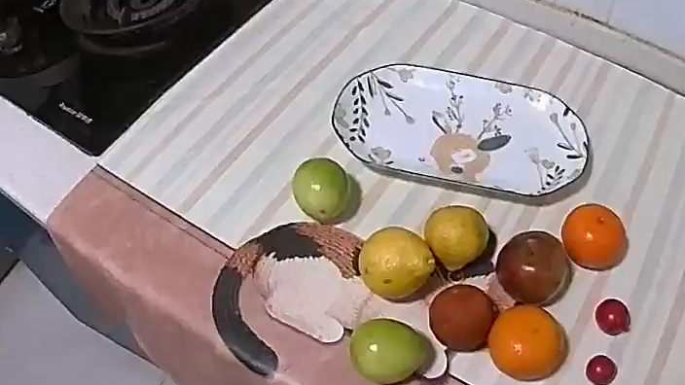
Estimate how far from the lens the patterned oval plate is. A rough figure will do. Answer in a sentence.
The patterned oval plate appears at a camera distance of 64 centimeters.
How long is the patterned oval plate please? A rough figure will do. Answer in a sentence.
The longest measurement of the patterned oval plate is around 28 centimeters.
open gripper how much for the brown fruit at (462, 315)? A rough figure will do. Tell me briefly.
The brown fruit at (462, 315) is roughly 5 centimeters across.
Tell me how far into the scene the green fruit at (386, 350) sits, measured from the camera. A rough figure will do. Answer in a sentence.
The green fruit at (386, 350) lies at roughly 47 centimeters from the camera.
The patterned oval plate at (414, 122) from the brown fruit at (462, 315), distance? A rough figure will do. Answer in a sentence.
distance from the patterned oval plate at (414, 122) to the brown fruit at (462, 315) is roughly 25 centimeters
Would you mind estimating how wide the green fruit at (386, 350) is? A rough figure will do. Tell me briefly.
The green fruit at (386, 350) is approximately 6 centimeters in width.
